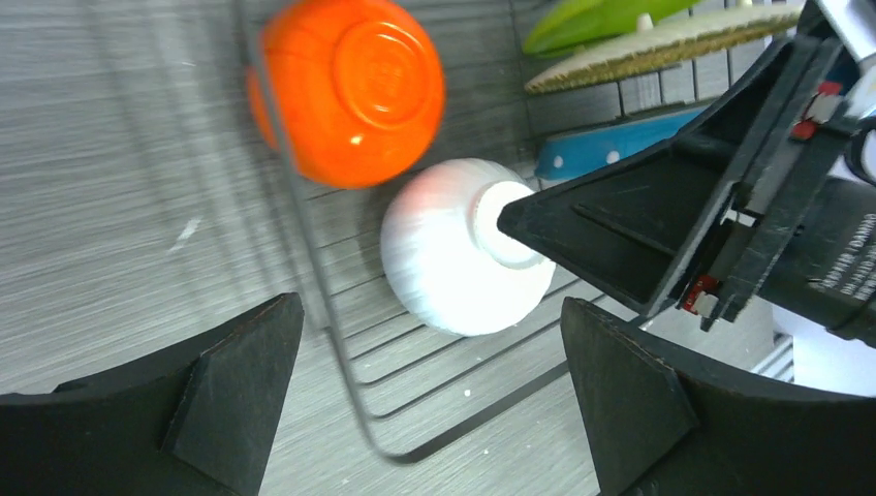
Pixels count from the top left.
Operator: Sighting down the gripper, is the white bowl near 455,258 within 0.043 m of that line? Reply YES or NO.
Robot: NO
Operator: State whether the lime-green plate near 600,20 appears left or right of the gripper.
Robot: Right
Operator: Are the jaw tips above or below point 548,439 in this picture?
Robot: Above
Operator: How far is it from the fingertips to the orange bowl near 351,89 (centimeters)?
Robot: 12.2 cm
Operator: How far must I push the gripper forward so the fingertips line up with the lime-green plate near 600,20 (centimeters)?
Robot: 20.9 cm
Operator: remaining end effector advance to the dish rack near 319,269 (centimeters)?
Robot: 9.8 cm
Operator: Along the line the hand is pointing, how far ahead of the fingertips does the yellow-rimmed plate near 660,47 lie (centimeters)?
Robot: 16.6 cm
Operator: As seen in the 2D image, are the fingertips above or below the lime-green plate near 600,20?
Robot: Below
